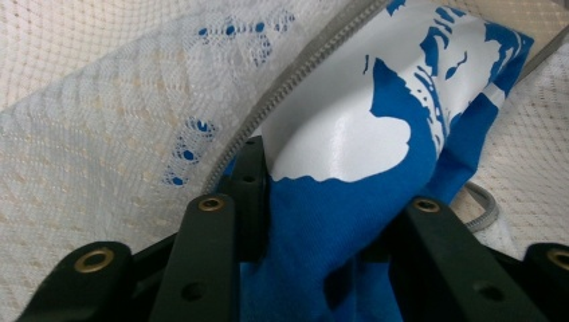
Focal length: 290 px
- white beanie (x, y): Not visible
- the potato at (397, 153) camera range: No potato visible
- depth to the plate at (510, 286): Not in frame
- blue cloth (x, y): (376, 201)
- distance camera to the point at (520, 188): 6 in
